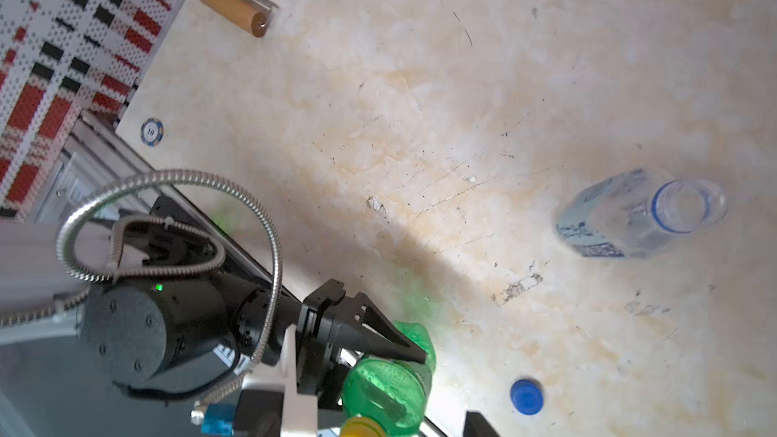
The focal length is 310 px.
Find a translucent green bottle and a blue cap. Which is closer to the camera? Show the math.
Translucent green bottle: pixel (386, 389), depth ~ 21.6 cm
Blue cap: pixel (527, 397), depth ~ 33.8 cm
Depths: 21.6 < 33.8
Closer to the camera: translucent green bottle
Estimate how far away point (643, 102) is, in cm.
32.7
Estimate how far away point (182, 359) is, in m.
0.21
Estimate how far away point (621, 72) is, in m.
0.33
